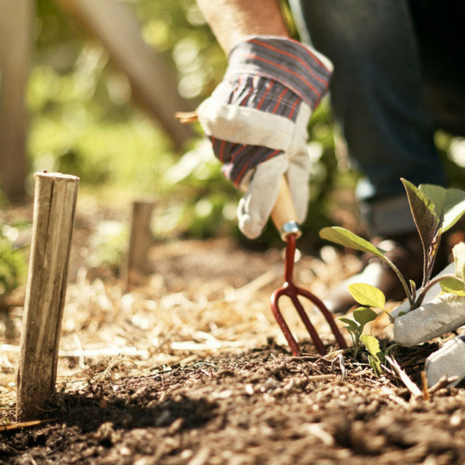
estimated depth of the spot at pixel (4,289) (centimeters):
105.2
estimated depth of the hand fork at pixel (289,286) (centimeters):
77.4
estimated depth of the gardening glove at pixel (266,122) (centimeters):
76.9
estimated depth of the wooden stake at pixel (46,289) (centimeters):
64.5
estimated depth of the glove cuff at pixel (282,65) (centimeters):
78.7
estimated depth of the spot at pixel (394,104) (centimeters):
104.2
